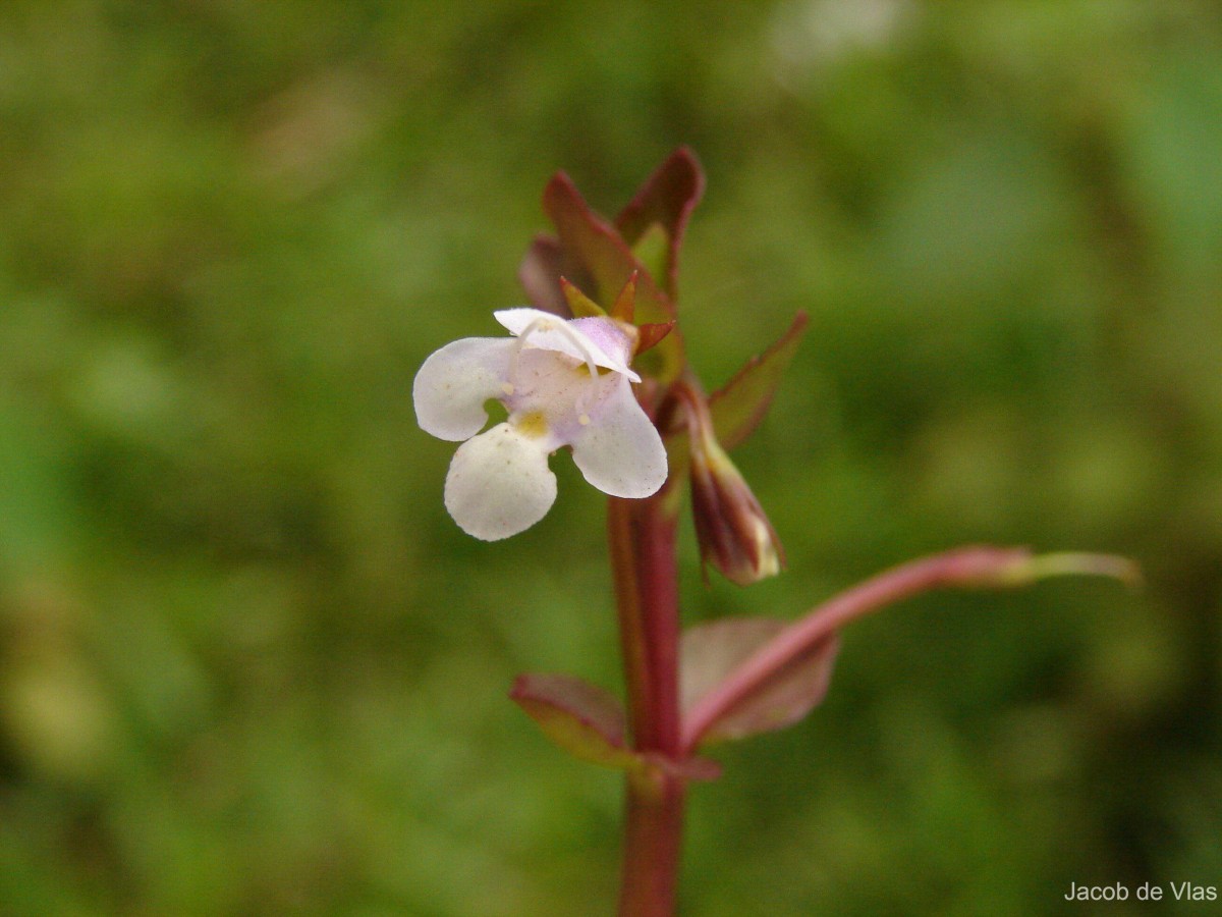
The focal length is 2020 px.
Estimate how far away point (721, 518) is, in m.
0.086
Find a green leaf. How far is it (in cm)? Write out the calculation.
Pixel: (609, 265)
Edge pixels: (548, 182), (682, 363)
Span in the image = sqrt((682 - 548)^2 + (363 - 182)^2) = 225 px
True span: about 1.0 cm
Distance = focal length * true span / span in the image = 2020 * 1.0 / 225 = 9.0 cm
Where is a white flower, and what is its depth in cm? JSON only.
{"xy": [539, 418], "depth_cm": 8.2}
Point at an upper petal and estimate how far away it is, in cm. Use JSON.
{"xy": [580, 330], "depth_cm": 8.1}
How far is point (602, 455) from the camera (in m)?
0.079
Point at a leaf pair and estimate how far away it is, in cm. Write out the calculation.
Pixel: (701, 677)
Edge pixels: (539, 725), (830, 666)
Span in the image = sqrt((830 - 539)^2 + (725 - 666)^2) = 297 px
True span: about 1.4 cm
Distance = focal length * true span / span in the image = 2020 * 1.4 / 297 = 9.5 cm
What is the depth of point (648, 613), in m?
0.090
